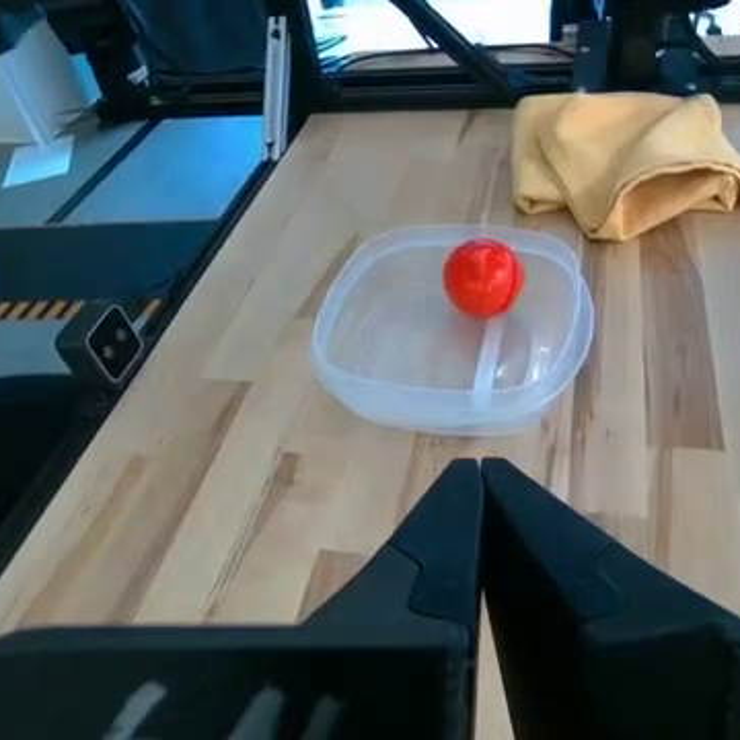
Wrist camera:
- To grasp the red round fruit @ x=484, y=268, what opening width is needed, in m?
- Just about 0.055 m.
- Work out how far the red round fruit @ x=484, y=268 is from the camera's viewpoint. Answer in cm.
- The red round fruit @ x=484, y=268 sits about 46.0 cm away.
